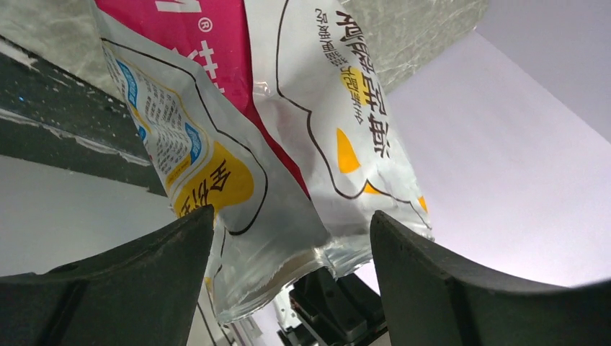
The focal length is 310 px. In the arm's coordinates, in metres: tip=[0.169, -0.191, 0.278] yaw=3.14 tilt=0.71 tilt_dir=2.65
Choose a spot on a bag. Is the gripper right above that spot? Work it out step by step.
Bag: pixel (245, 78)
Going straight down, the gripper lands at: (237, 139)
Offset right in the image ≈ 0.023 m
Offset up in the image ≈ 0.003 m
Image right, in the arm's axes = (cos(yaw), sin(yaw)) = (cos(3.14), sin(3.14)) = (-1.000, 0.002)
Image up, in the arm's axes = (-sin(yaw), cos(yaw)) = (-0.002, -1.000)
Move = offset right * image right + offset up * image up = 0.023 * (-1.000, 0.002) + 0.003 * (-0.002, -1.000) = (-0.023, -0.003) m
New position = tip + move = (0.169, -0.191) + (-0.023, -0.003) = (0.146, -0.194) m
Length of the move = sqrt((-0.023)^2 + (-0.003)^2) = 0.023 m
Lined up (within 0.02 m)? 0.023 >= 0.02, so no
